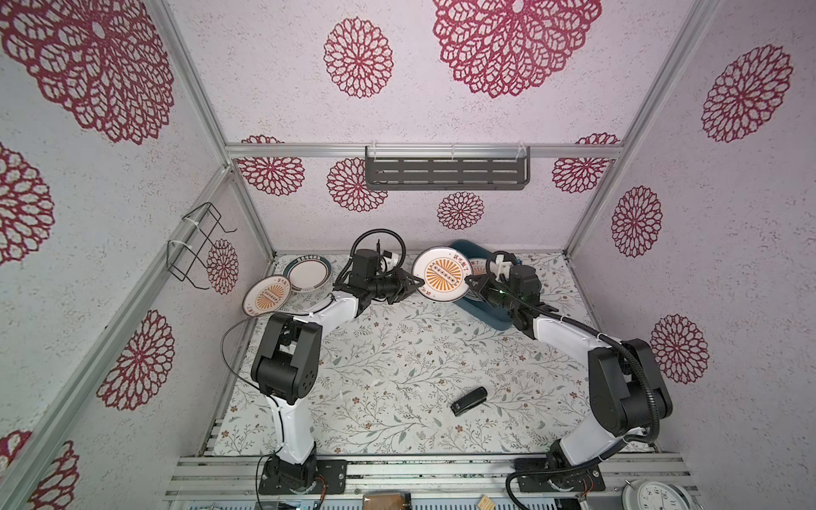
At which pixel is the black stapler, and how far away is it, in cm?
(479, 396), 84.8 cm
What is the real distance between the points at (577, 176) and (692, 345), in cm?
59.4
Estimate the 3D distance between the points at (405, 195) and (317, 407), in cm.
72.8
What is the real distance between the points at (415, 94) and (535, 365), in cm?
84.0
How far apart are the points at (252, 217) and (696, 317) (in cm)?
132.8
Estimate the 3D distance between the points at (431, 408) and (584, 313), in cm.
62.4
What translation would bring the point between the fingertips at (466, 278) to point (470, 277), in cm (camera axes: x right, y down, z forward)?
0.7, -0.1, -1.4
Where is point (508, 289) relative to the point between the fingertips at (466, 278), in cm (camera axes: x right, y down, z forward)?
7.0, 2.9, -15.7
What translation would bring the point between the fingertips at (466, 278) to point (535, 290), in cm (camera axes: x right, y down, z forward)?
11.9, 3.2, -19.4
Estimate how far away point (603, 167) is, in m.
1.023
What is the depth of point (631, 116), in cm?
89.6
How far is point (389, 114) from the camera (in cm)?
88.7
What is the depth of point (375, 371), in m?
0.935
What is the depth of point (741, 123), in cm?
64.3
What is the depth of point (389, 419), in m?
0.845
